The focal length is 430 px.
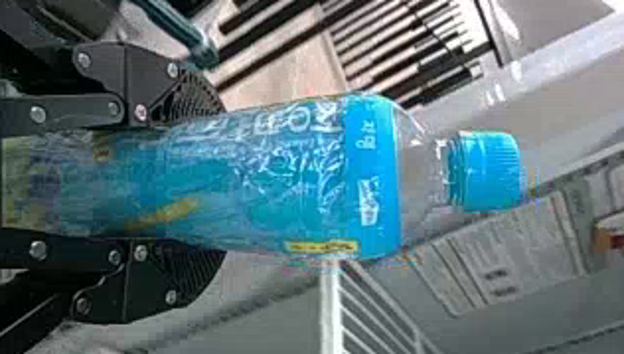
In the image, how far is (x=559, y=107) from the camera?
0.28 metres

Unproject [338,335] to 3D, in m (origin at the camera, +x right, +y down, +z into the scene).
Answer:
(0.018, 0.105, 0.283)

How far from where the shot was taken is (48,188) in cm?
16.0

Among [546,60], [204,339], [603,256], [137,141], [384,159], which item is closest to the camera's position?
[384,159]

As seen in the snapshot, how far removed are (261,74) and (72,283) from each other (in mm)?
1822

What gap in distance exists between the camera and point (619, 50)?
250mm

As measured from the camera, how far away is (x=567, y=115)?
0.28 metres

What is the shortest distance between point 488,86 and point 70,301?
267mm

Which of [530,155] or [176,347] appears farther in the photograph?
[176,347]

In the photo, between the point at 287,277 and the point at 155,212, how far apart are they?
0.875ft

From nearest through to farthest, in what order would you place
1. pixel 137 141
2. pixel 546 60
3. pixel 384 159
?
pixel 384 159 → pixel 137 141 → pixel 546 60

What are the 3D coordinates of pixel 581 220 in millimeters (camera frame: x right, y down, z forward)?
(233, 38, 346)

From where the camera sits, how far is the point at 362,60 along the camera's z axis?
146.94 inches

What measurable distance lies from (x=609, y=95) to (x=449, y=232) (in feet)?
0.52

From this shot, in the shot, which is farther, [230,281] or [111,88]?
[230,281]

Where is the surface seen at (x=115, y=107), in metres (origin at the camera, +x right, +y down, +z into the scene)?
(-0.058, -0.021, 0.135)

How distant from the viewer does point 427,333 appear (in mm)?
463

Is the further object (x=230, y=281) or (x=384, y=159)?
(x=230, y=281)

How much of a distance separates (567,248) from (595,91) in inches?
6.51

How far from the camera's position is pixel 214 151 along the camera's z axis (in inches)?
5.46

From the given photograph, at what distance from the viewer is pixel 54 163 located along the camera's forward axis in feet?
0.52

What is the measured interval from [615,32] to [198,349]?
0.48 m

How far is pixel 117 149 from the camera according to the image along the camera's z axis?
5.93 inches
